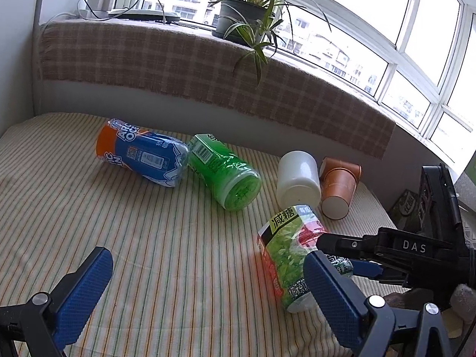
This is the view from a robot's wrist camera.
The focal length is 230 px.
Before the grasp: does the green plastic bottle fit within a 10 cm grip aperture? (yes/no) yes
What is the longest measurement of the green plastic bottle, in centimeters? about 12 cm
